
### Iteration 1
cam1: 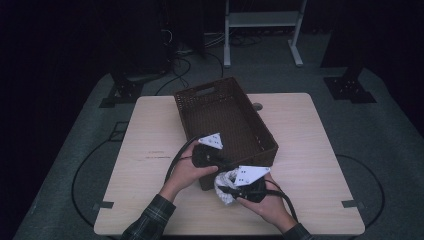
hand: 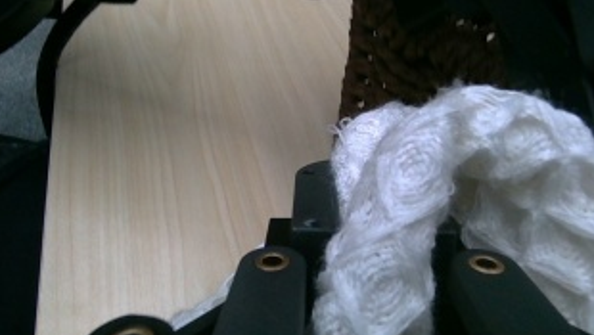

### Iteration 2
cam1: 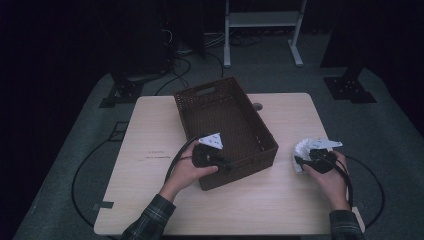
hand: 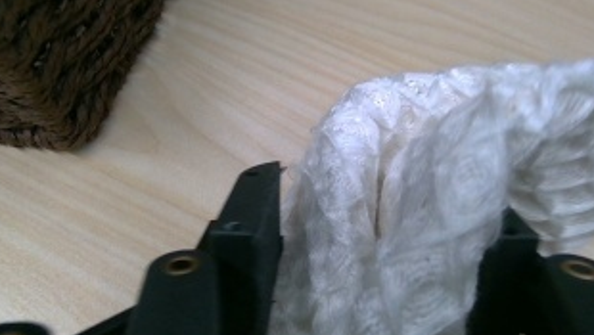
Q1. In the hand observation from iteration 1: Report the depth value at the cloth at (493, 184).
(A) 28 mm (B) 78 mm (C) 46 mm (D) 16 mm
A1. (B) 78 mm

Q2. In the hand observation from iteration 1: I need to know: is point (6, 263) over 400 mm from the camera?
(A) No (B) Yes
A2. (A) No

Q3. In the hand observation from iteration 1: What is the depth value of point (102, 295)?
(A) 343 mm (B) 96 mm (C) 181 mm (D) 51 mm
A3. (C) 181 mm

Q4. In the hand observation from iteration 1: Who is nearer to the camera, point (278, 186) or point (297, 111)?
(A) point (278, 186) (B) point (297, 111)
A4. (A) point (278, 186)

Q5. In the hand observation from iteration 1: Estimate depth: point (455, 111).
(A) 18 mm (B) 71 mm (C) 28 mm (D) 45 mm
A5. (B) 71 mm

